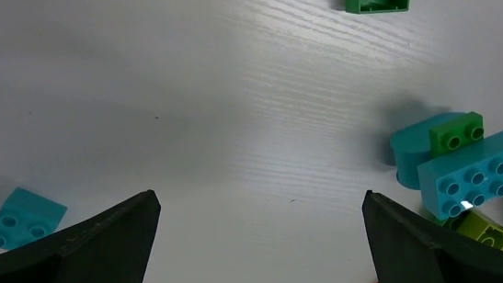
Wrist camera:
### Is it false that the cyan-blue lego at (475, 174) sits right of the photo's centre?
no

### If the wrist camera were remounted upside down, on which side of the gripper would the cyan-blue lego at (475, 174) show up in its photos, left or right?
left

